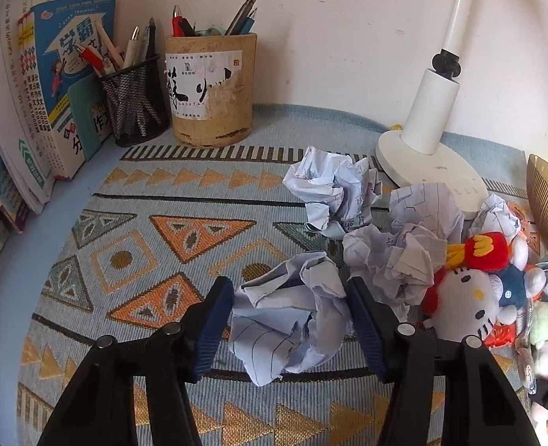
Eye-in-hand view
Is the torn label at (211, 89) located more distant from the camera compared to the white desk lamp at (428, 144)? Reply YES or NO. NO.
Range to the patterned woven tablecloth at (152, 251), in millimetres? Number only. 157
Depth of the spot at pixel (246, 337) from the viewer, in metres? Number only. 0.103
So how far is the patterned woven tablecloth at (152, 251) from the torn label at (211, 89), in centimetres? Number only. 15.2
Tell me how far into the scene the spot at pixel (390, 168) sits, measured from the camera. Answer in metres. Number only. 0.219
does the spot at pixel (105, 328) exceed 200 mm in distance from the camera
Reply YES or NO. NO.
